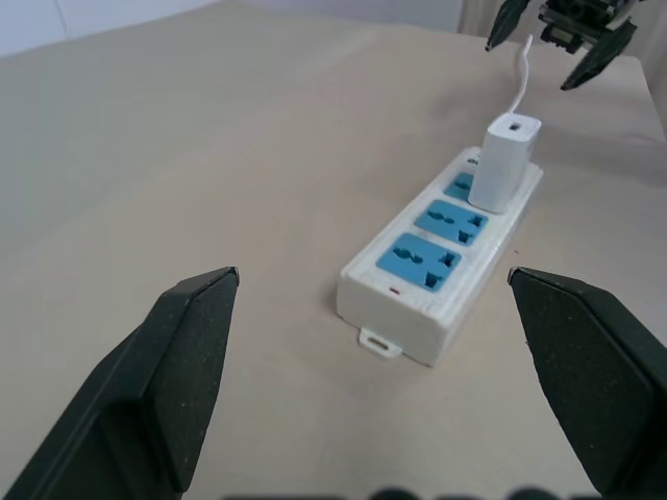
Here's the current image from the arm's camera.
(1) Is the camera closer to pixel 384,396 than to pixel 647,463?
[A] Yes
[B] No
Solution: [B]
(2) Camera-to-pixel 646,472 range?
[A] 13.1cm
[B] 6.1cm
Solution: [B]
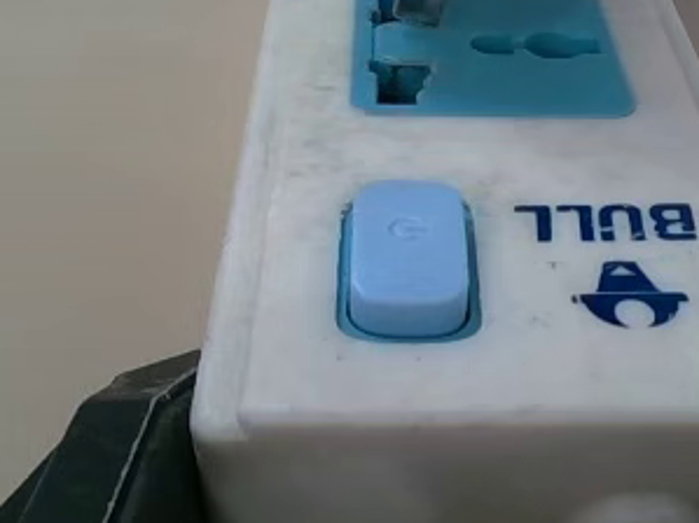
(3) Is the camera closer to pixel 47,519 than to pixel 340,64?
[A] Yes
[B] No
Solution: [A]
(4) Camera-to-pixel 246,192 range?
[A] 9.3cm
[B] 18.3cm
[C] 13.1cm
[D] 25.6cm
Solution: [A]
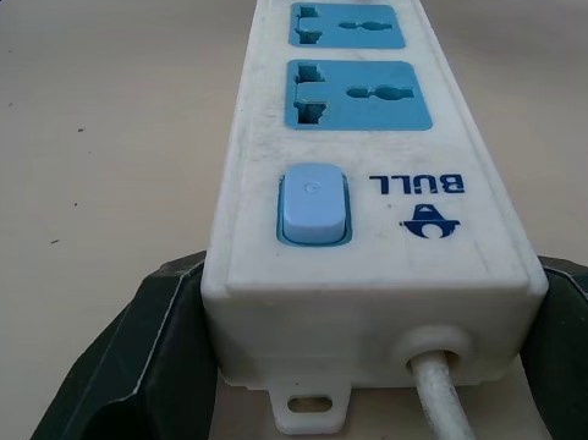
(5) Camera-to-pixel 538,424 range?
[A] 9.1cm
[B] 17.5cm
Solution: [A]
